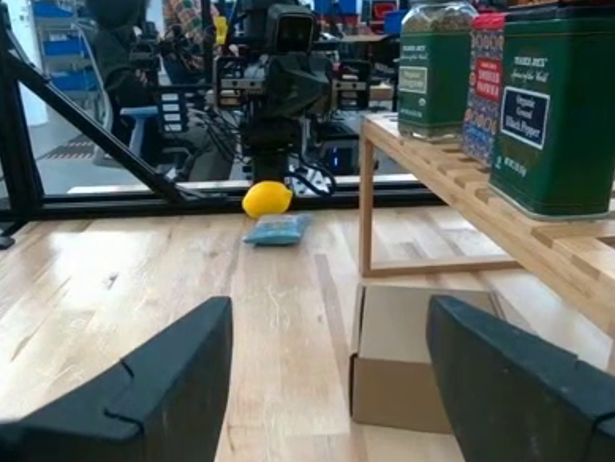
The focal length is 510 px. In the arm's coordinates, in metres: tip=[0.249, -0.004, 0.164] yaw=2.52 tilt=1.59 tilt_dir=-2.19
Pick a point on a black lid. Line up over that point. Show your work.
Black lid: at (579, 8)
Spot straight below the gripper: below the picture
Offset right in the picture: about 0.095 m
Offset up in the picture: about 0.103 m
Picture right, in the arm's axes = (cos(yaw), sin(yaw)) = (cos(2.52), sin(2.52)) = (-0.813, 0.582)
Picture up, in the arm's axes = (-sin(yaw), cos(yaw)) = (-0.582, -0.813)
Move = offset right * picture right + offset up * picture up = 0.095 * (-0.813, 0.582) + 0.103 * (-0.582, -0.813) = (-0.137, -0.028) m
Target = tip + move = (0.249, -0.004) + (-0.137, -0.028) = (0.112, -0.032) m
Distance to move = sqrt((-0.137)^2 + (-0.028)^2) = 0.140 m
Lined up before the move (within 0.02 m)? 0.140 >= 0.02, so no
